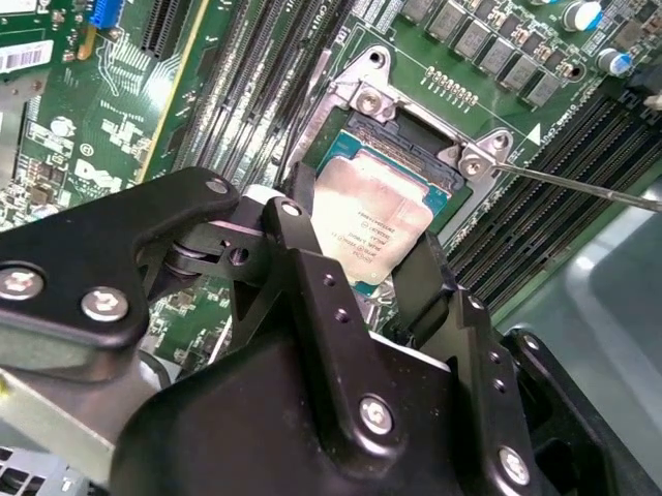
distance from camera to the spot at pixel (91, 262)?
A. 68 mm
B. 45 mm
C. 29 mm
A.

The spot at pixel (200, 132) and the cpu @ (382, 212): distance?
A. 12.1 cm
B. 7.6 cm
B.

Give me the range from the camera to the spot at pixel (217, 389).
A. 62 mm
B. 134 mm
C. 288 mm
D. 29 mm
A.

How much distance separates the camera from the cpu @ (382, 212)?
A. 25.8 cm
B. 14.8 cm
B.

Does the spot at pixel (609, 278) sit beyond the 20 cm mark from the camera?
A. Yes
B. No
B.

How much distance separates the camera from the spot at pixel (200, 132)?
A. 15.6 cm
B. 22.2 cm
A.

